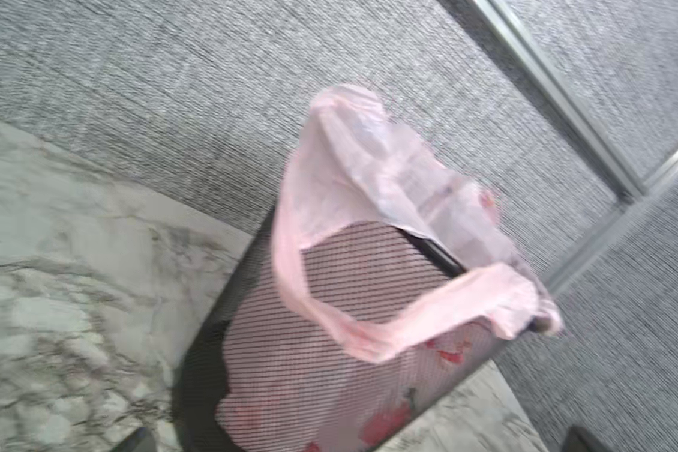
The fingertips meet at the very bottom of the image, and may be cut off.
Measured against the claw, the thin pink plastic bag at (332, 377) lies left.
The forward offset of the thin pink plastic bag at (332, 377) from the gripper's fingertips along the approach axis is 12.9 cm.
